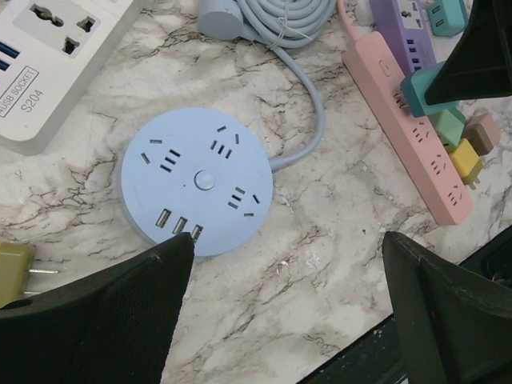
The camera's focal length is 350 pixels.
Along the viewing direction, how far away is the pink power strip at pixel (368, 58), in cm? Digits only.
34.9

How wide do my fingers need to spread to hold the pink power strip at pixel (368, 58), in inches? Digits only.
1.9

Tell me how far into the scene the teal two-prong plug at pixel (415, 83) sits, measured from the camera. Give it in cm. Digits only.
32.7

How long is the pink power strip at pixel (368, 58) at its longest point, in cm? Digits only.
22.9

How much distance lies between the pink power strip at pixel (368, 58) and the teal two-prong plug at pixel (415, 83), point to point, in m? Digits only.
0.057

